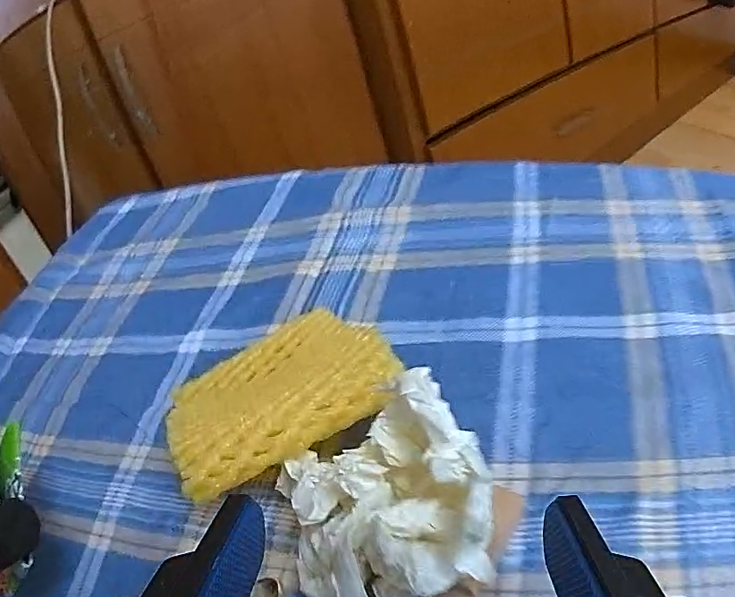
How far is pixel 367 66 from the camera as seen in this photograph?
78.9 cm

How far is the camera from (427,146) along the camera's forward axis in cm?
85.1

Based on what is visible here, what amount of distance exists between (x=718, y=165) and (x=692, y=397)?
1.383 meters

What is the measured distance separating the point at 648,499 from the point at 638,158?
1.382m

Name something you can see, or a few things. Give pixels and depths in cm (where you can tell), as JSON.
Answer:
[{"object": "yellow foam net", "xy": [279, 405]}, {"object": "crumpled white paper wad", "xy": [394, 511], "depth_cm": 12.4}]

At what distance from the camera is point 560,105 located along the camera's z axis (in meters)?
1.006

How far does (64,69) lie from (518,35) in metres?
0.726

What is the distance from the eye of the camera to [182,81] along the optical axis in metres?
0.684

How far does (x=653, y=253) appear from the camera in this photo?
22.4 centimetres

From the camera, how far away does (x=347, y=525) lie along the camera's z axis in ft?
0.422

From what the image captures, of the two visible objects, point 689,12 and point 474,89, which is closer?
point 474,89

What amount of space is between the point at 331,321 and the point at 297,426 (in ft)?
0.184

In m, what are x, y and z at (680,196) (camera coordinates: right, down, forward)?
(0.161, -0.058, 0.252)

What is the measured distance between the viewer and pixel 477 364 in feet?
0.667

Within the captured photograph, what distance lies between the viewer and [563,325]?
8.12 inches

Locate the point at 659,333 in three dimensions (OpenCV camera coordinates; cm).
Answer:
(11.1, 1.1, 19.0)

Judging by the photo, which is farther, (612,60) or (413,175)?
(612,60)

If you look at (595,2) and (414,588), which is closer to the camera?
(414,588)
